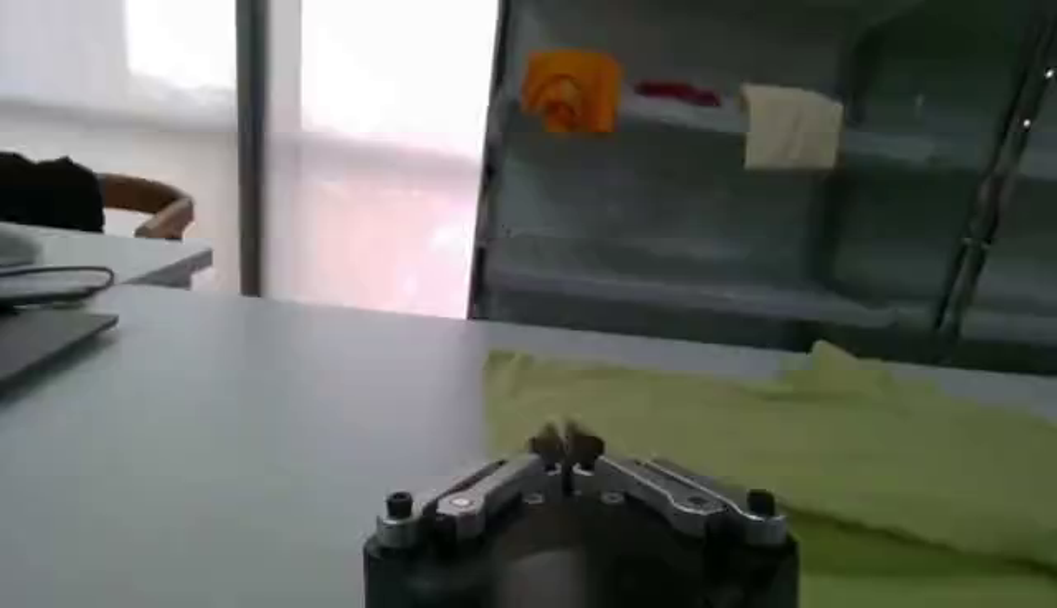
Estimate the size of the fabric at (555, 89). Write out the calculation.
Physical span ≈ 18.1 cm
Edge pixels: (522, 87), (618, 95)
Apparent span = √((618 − 522)² + (95 − 87)²) = 96 px
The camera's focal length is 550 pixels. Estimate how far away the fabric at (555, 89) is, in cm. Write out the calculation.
Distance from the camera = focal length × physical span / apparent span = 550 × 18.1 / 96 = 103.7 cm
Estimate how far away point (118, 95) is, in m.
1.55
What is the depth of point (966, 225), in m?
1.06
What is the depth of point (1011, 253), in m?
1.59
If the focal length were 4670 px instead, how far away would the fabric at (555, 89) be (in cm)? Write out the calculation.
Distance from the camera = focal length × physical span / apparent span = 4670 × 18.1 / 96 = 880.5 cm
